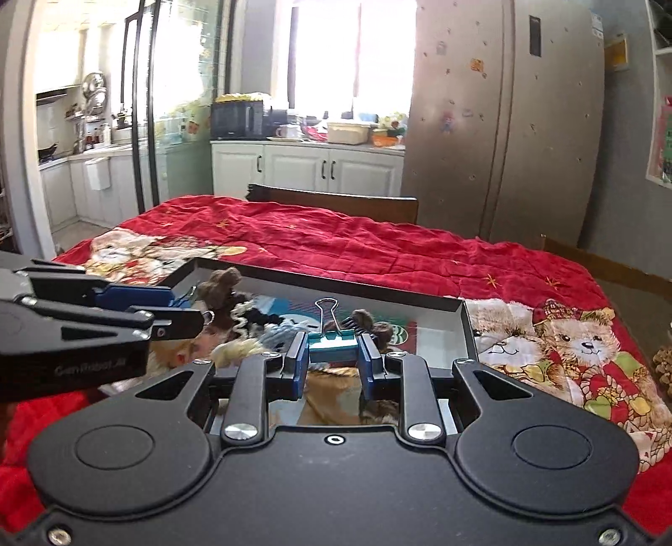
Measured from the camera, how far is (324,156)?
1769 mm

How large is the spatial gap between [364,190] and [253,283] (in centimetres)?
151.1

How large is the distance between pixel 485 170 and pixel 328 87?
1.405m

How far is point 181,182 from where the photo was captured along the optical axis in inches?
78.26

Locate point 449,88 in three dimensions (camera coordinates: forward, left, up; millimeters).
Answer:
(1096, -478, 737)

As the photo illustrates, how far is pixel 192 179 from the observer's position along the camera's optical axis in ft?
6.781

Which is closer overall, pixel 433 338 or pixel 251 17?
pixel 433 338

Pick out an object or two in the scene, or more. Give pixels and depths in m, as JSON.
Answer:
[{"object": "tray", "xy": [336, 285], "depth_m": 0.331}, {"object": "teal binder clip", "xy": [333, 349], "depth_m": 0.127}]

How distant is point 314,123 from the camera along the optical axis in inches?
79.37

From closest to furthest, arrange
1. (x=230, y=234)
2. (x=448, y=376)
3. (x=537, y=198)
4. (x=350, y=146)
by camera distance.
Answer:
1. (x=448, y=376)
2. (x=230, y=234)
3. (x=537, y=198)
4. (x=350, y=146)

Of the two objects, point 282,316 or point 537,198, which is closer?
point 282,316

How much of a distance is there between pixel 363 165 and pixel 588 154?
1213 millimetres

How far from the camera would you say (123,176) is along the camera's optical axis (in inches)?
83.92

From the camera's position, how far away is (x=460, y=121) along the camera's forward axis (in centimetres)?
113.9

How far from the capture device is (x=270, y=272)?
345 millimetres

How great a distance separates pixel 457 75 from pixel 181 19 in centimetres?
187.7

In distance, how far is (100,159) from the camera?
212.5 cm

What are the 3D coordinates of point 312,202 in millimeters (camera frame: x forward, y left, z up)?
(810, 58, 163)
